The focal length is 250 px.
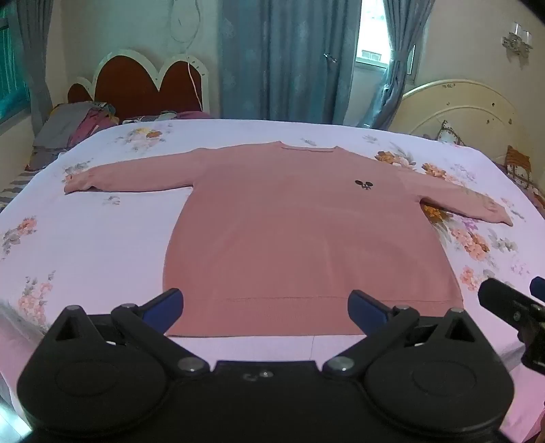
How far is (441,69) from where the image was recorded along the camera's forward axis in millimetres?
1201

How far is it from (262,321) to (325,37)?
1.59m

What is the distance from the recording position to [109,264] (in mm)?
345

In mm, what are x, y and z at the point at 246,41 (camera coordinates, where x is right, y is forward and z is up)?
(-131, 1231, 1178)

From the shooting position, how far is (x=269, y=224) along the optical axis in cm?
42.8

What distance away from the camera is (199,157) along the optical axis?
0.62 m

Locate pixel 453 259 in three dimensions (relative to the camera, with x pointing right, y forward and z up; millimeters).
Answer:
(347, 380, -49)

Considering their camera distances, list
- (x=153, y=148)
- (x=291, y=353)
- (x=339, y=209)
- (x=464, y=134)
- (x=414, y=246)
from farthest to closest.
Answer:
(x=464, y=134), (x=153, y=148), (x=339, y=209), (x=414, y=246), (x=291, y=353)

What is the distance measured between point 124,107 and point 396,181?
191.5cm

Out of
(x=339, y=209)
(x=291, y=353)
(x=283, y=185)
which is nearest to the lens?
(x=291, y=353)

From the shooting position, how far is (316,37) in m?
1.18

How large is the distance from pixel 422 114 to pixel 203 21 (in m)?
1.64

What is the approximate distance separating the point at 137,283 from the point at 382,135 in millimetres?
883

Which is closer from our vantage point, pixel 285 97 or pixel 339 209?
pixel 339 209

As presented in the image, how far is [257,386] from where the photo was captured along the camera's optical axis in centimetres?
5.2

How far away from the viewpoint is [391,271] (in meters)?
0.36

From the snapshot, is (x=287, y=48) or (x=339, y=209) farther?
(x=287, y=48)

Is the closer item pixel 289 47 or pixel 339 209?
pixel 339 209

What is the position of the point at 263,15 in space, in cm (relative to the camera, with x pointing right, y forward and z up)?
(-2.6, 111.3, 130.7)

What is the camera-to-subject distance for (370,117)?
4.897 ft

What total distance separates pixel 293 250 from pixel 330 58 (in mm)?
1415

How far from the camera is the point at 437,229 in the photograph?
0.44 metres

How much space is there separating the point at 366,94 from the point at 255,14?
0.91 meters
